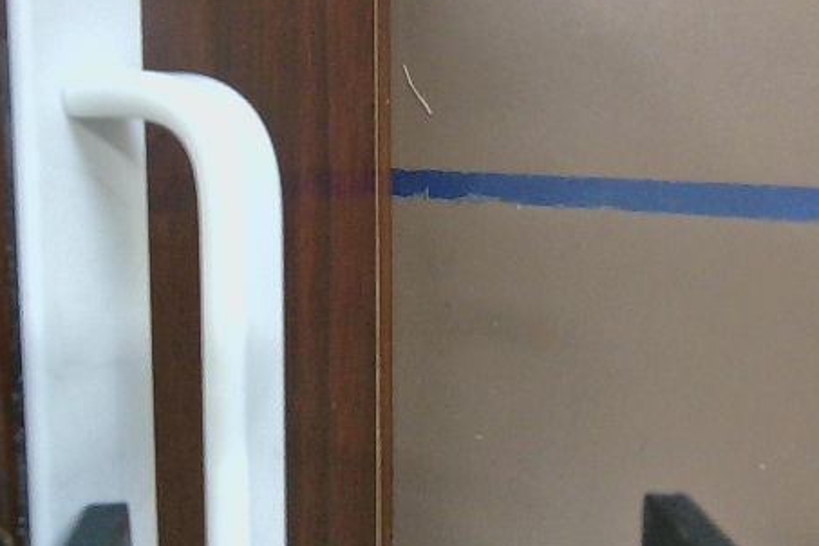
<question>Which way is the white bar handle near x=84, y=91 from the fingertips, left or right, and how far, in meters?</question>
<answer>0.05 left</answer>
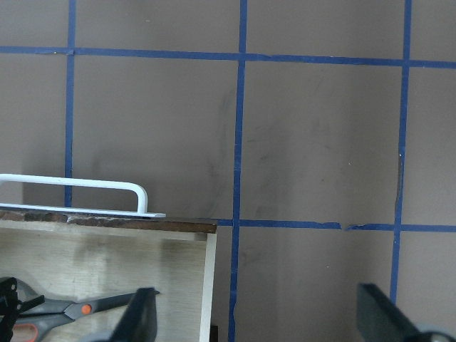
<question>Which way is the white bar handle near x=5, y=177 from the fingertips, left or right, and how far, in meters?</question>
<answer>0.24 left</answer>
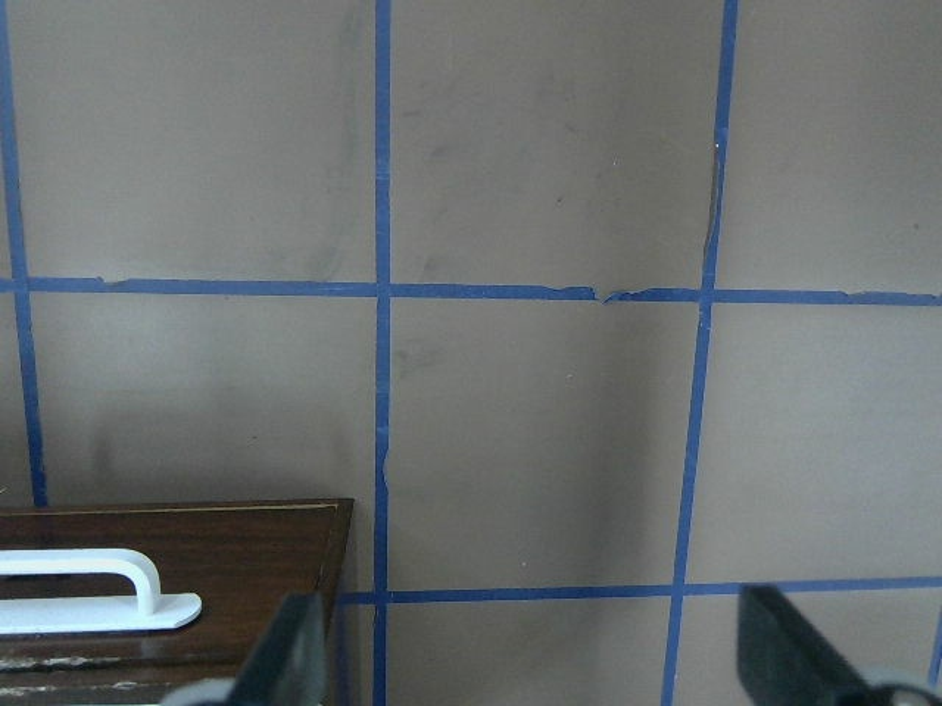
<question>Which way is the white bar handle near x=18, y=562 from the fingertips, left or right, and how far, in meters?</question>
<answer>0.24 left</answer>
